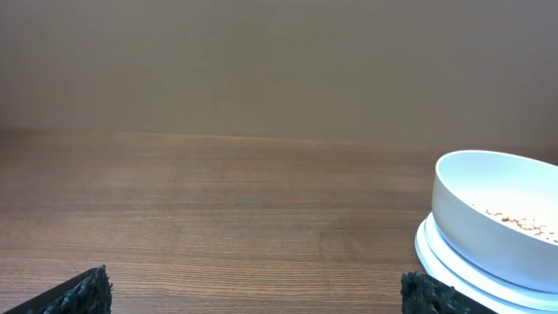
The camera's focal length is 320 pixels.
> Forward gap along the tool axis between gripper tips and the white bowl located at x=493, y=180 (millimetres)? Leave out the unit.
249
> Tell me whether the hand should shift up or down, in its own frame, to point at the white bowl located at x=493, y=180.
down
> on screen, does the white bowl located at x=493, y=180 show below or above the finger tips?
above
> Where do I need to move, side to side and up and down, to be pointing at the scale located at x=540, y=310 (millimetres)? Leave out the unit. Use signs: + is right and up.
233, -145
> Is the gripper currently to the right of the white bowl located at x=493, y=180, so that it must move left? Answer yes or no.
no
